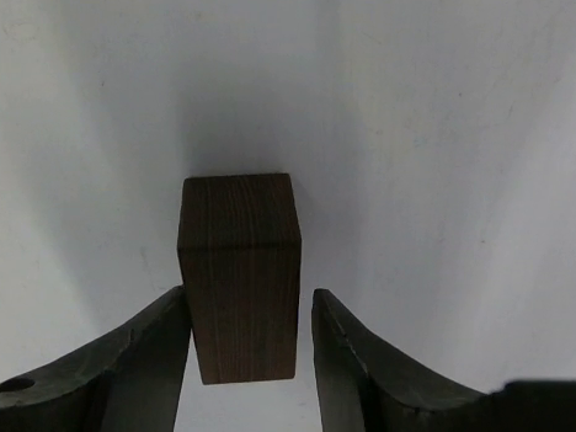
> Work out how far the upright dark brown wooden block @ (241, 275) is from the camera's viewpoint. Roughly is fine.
Approximately 12 cm.
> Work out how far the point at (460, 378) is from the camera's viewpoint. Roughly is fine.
Approximately 22 cm.
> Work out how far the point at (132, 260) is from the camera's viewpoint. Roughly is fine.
Approximately 15 cm.
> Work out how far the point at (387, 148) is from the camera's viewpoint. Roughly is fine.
Approximately 14 cm.
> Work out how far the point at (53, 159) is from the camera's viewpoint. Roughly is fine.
Approximately 13 cm.
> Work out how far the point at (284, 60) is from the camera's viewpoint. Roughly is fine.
Approximately 12 cm.
